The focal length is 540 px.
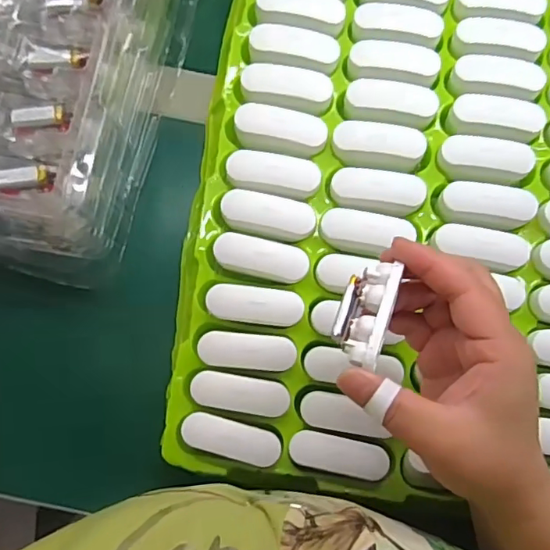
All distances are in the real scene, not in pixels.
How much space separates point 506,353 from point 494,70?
239 millimetres

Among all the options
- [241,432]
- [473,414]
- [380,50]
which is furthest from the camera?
[380,50]

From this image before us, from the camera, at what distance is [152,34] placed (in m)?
0.411

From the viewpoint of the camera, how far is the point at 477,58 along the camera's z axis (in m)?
0.402

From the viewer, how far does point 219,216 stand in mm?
381

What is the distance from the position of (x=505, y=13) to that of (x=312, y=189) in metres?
0.196

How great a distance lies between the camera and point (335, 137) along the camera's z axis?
15.36 inches

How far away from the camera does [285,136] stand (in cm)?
38.9

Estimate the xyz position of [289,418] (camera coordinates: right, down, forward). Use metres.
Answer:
(0.010, 0.098, 0.354)

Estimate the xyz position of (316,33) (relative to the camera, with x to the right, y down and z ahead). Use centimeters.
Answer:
(3.1, -17.0, 40.8)

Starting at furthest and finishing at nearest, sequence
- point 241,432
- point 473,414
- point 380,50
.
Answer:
point 380,50, point 241,432, point 473,414

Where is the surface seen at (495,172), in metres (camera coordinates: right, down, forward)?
(0.157, -0.070, 0.385)

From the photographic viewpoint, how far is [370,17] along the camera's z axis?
1.348ft

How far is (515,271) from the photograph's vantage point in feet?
1.237

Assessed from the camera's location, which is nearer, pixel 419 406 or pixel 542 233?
pixel 419 406

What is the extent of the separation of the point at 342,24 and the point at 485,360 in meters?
0.277

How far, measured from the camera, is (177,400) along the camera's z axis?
36.0 centimetres

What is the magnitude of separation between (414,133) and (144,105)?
192mm

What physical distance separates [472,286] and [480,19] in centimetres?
24.4

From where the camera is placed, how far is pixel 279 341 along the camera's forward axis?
1.186 ft

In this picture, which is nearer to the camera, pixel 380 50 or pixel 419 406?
pixel 419 406

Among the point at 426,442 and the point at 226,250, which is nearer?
the point at 426,442
